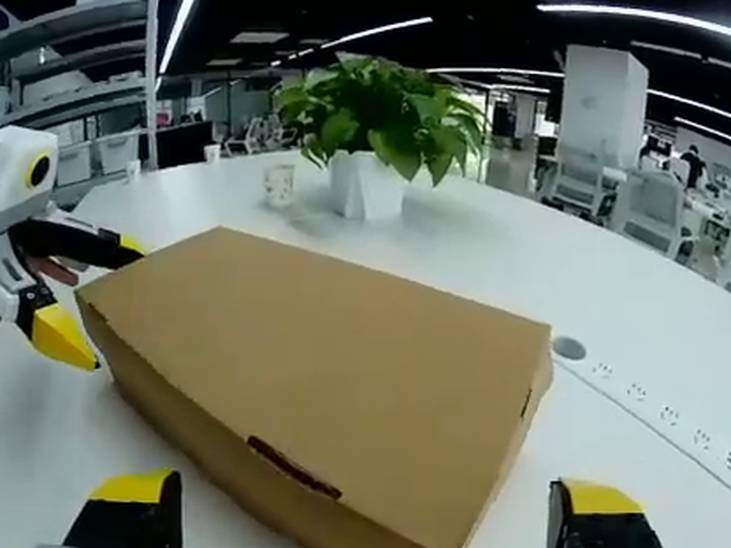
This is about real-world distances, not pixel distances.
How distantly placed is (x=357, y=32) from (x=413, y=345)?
642.9 cm

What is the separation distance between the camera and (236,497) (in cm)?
17.3

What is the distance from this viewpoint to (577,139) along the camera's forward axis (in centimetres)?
451.8

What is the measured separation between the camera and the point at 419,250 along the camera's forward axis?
0.547m

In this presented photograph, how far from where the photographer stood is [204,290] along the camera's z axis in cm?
21.9

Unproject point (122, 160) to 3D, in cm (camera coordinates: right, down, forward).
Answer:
(-144.3, -71.5, 180.0)

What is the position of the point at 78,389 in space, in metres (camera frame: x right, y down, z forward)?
(-0.252, 0.094, 0.241)

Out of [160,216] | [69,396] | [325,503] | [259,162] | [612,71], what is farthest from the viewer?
[612,71]

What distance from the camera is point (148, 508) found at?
6.9cm

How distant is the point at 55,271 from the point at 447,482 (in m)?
0.331

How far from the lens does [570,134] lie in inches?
180.27

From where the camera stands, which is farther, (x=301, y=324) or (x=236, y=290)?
(x=236, y=290)

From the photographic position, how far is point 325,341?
176 mm

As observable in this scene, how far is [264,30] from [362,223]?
6.034m

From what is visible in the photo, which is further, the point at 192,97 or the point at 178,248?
the point at 192,97

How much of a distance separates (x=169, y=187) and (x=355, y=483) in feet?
3.694

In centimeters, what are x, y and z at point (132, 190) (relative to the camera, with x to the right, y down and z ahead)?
(-74.8, -28.7, 101.0)

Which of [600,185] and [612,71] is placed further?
[612,71]

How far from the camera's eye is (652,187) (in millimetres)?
1895

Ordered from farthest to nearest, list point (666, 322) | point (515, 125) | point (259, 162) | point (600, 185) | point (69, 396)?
1. point (515, 125)
2. point (600, 185)
3. point (259, 162)
4. point (666, 322)
5. point (69, 396)

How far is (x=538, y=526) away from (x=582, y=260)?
51.2 centimetres

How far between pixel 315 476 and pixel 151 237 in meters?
0.617

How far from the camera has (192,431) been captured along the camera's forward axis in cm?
15.7
